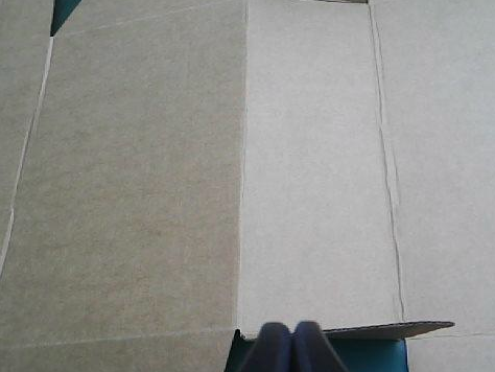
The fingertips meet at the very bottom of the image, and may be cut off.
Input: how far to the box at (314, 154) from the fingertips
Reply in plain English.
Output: From the fingertips, the distance to the box comes to 26.0 cm.
